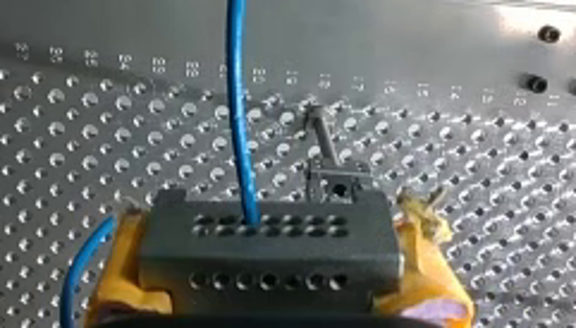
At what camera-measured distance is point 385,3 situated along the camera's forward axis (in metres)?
0.430

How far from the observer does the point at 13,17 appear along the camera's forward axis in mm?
424

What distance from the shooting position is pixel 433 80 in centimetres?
44.5

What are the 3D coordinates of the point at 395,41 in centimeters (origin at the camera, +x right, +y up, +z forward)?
(6.4, 7.2, 43.7)

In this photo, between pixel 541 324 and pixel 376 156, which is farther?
pixel 541 324

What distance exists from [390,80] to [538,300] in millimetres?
189

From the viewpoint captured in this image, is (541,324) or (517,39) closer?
(517,39)

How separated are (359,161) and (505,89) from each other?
9.8 centimetres

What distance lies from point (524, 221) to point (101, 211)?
27.7cm

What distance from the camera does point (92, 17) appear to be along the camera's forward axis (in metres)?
0.426

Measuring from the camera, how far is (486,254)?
19.05 inches

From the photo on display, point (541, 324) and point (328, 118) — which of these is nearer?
point (328, 118)

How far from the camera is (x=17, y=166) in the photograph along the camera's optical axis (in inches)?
17.77

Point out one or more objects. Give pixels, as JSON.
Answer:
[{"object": "grey connector", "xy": [266, 243]}, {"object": "blue cable", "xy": [240, 58]}]

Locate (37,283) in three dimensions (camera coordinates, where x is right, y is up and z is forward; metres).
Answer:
(-0.168, -0.080, 0.476)

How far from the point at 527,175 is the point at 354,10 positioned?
0.154 meters

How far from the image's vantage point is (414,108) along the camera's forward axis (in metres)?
0.450

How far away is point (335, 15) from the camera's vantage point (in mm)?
431
